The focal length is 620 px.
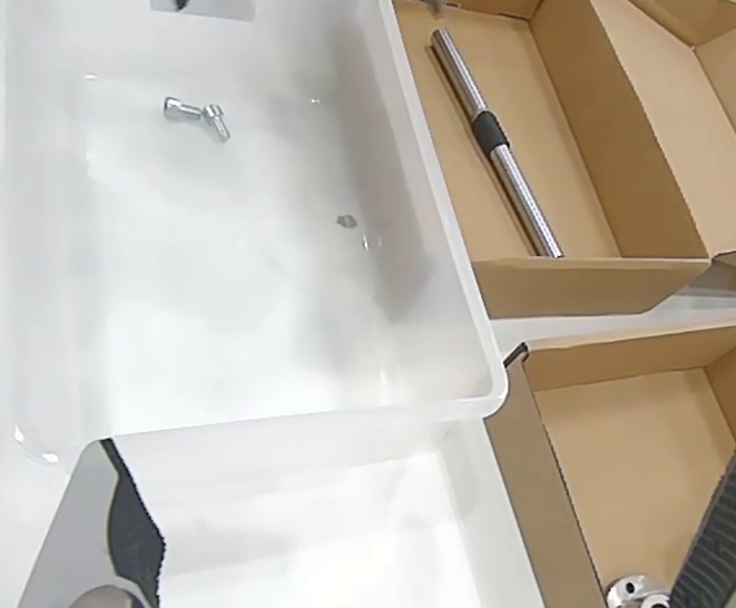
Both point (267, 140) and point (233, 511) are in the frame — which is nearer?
point (233, 511)

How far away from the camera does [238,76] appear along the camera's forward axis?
450 mm

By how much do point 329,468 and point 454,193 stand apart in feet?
0.75

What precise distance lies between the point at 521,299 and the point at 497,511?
14.2cm

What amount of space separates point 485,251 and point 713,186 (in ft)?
0.80

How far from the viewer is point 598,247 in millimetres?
479

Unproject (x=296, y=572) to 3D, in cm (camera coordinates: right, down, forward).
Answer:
(-3.8, 13.9, 31.5)

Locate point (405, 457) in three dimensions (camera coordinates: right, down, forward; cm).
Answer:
(2.1, 9.1, 35.7)

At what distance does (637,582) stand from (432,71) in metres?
0.42

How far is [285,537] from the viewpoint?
0.32m

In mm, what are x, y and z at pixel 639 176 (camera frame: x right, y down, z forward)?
(211, -99, 471)

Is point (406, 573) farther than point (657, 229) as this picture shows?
No

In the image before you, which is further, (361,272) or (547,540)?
(361,272)

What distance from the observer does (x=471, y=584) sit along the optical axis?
333 mm

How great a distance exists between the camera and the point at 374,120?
394mm

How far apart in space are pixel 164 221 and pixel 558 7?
0.40 meters

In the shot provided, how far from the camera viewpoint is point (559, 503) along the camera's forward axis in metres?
0.31

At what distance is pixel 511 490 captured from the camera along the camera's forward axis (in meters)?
0.36

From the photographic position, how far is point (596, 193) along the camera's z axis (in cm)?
50.8

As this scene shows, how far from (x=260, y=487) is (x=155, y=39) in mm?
290

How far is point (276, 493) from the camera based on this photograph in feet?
1.08

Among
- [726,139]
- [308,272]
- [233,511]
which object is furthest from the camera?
[726,139]

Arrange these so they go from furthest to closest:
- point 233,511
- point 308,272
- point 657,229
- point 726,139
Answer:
point 726,139
point 657,229
point 308,272
point 233,511
